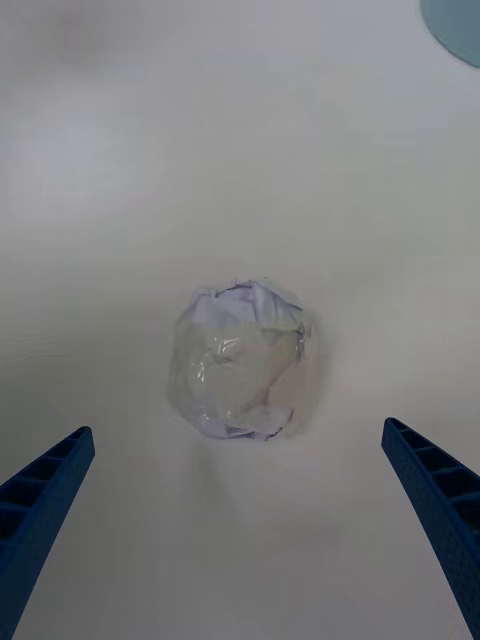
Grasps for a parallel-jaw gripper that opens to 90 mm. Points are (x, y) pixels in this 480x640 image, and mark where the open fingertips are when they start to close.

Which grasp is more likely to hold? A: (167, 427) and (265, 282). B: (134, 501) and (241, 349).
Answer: A

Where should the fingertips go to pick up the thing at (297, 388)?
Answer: [[157, 402], [324, 325]]

